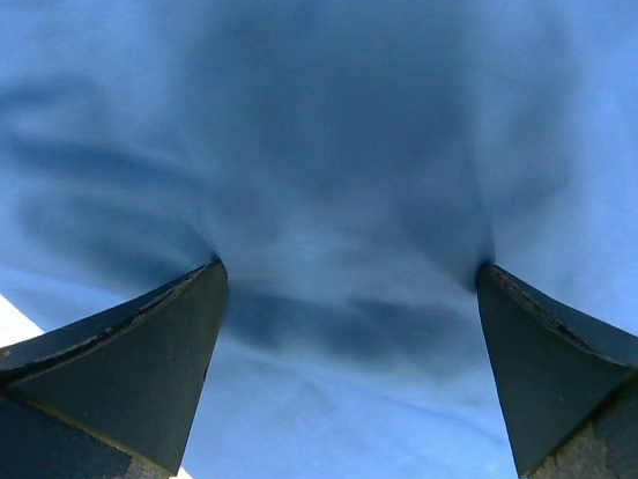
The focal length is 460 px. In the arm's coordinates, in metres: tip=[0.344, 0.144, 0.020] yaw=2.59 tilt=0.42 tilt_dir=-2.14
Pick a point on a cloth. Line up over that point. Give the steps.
Cloth: pixel (358, 119)
Spot straight below the gripper: (352, 264)
Error right in the image ≈ 0.002 m
Error up in the image ≈ 0.050 m
Image right, in the arm's axes = (cos(yaw), sin(yaw)) = (cos(2.59), sin(2.59)) = (-0.852, 0.524)
Image up, in the arm's axes = (-sin(yaw), cos(yaw)) = (-0.524, -0.852)
Move = error right · image right + error up · image up = 0.002 · (-0.852, 0.524) + 0.050 · (-0.524, -0.852) = (-0.028, -0.042) m
New position = tip + move = (0.344, 0.144) + (-0.028, -0.042) = (0.316, 0.102) m
Length of the move = √((-0.028)² + (-0.042)²) = 0.050 m
Lined up already (within 0.02 m)? 0.050 ≥ 0.02, so no
